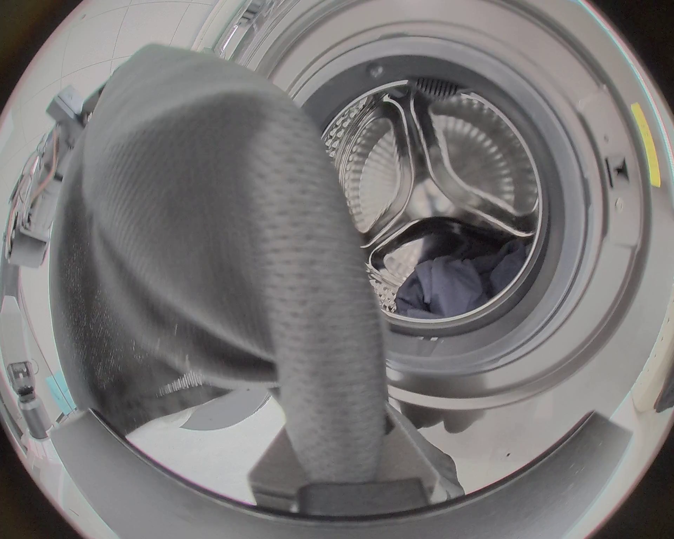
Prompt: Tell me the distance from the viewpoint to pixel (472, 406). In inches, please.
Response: 6.1 inches

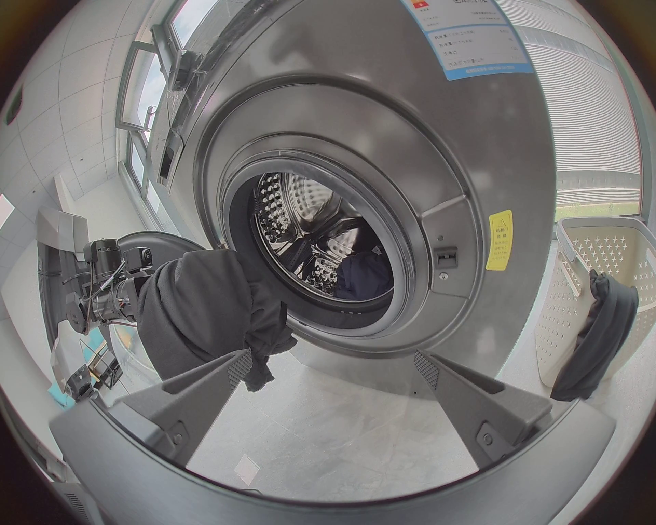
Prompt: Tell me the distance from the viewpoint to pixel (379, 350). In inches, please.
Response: 12.0 inches

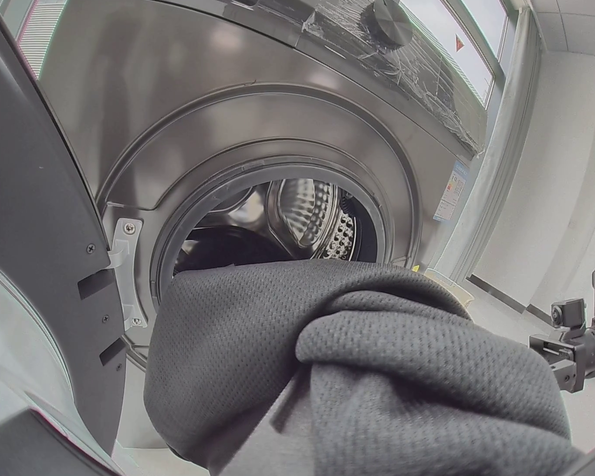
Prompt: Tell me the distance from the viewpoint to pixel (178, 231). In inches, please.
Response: 8.1 inches

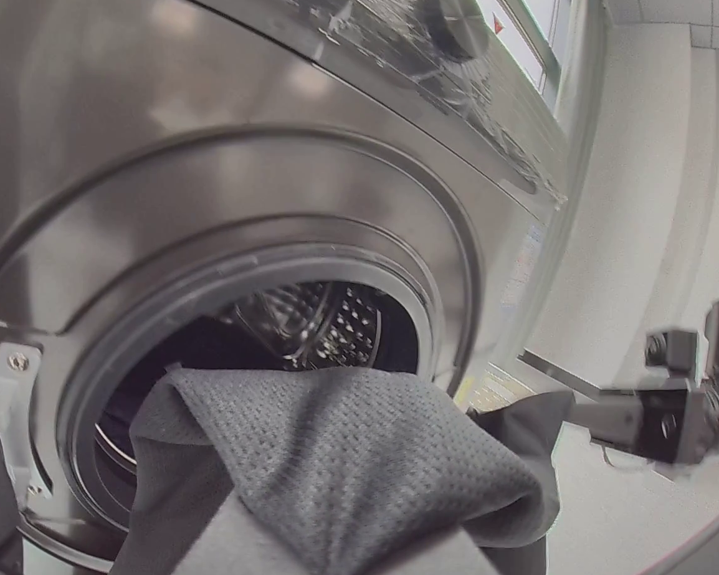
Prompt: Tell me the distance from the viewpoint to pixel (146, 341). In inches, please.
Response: 5.9 inches

